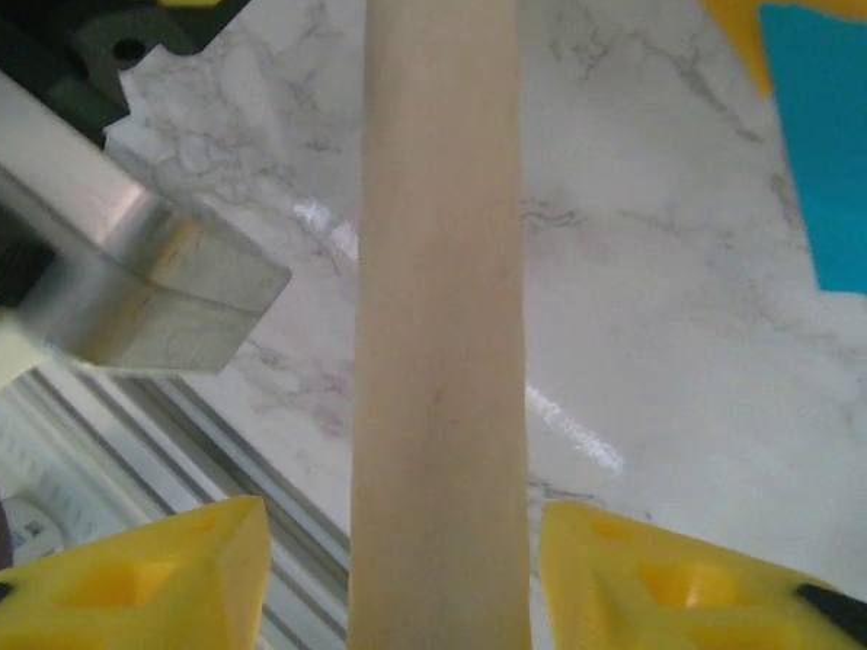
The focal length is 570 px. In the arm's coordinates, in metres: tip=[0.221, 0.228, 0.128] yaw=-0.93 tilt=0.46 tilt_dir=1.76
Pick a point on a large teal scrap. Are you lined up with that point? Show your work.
Large teal scrap: at (816, 53)
Where the gripper would land: (404, 526)
Gap right in the image ≈ 0.065 m
Gap up in the image ≈ 0.087 m
Image right, in the arm's axes = (cos(yaw), sin(yaw)) = (cos(-0.93), sin(-0.93)) = (0.598, -0.802)
Image up, in the arm's axes = (-sin(yaw), cos(yaw)) = (0.802, 0.598)
Move = gap right · image right + gap up · image up = 0.065 · (0.598, -0.802) + 0.087 · (0.802, 0.598) = (0.109, 0.000) m
Target = tip + move = (0.221, 0.228) + (0.109, 0.000) = (0.330, 0.228) m
Length of the move = √(0.109² + 0.000²) = 0.109 m
Lined up (within 0.02 m)? 0.109 ≥ 0.02, so no
